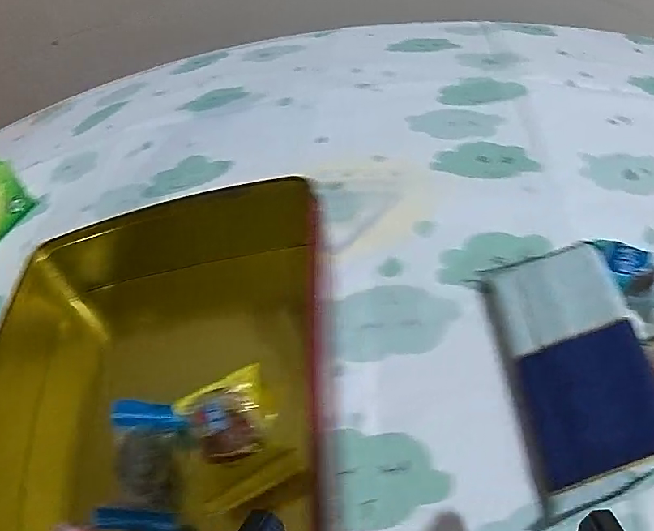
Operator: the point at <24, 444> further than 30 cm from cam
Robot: no
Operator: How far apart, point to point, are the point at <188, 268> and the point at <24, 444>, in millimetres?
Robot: 132 mm
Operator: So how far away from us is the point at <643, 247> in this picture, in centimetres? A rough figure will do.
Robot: 24 cm
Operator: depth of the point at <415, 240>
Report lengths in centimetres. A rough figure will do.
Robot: 26 cm
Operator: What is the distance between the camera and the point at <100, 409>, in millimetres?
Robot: 233 mm
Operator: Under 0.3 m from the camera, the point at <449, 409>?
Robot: yes
